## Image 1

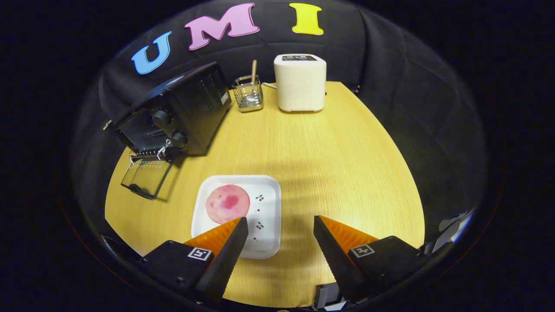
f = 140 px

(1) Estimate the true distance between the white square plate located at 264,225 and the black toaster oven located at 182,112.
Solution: Roughly 27.1 cm.
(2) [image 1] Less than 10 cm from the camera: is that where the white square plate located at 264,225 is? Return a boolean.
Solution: False
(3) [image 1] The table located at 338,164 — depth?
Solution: Roughly 25.8 cm.
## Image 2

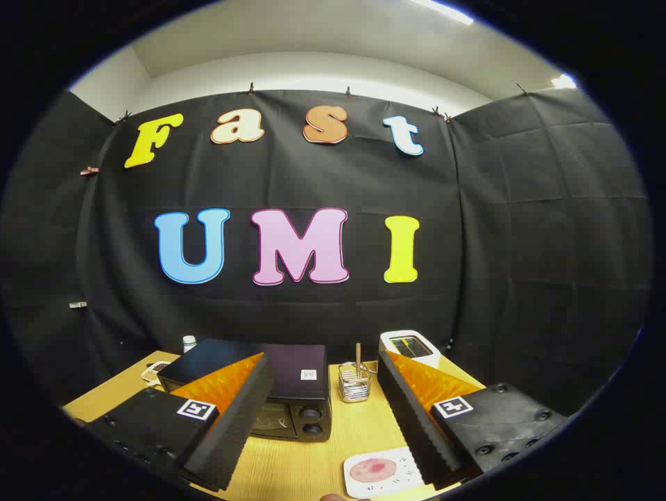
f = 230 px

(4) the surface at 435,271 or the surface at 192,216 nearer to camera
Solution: The surface at 192,216.
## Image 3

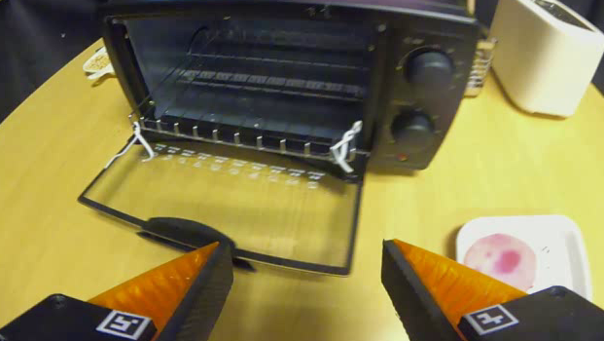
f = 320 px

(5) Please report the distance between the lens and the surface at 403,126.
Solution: Roughly 26.0 cm.
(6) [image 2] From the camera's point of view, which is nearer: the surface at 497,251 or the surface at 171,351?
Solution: The surface at 171,351.
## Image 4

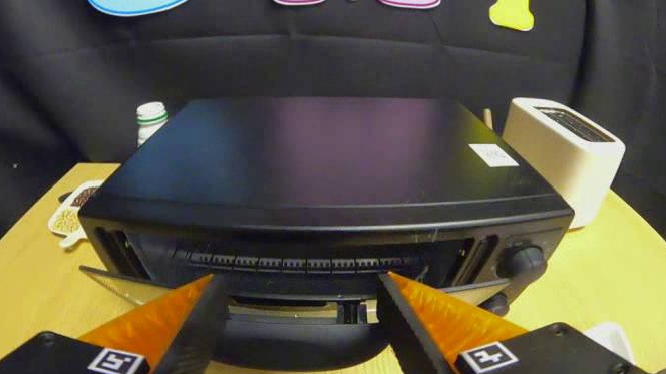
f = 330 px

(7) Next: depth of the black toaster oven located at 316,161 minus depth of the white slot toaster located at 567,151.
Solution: Roughly -14.0 cm.
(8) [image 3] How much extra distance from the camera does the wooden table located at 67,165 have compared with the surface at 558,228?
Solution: Roughly 8.1 cm.
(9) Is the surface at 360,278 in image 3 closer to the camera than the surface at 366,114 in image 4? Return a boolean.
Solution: True
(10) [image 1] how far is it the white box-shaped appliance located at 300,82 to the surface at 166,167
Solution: Roughly 42.3 cm.
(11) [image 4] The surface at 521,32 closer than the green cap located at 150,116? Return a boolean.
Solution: False
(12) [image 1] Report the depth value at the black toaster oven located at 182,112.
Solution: Roughly 20.3 cm.
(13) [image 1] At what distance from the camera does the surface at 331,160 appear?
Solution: Roughly 26.6 cm.
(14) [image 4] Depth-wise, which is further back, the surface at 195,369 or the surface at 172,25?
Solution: The surface at 172,25.
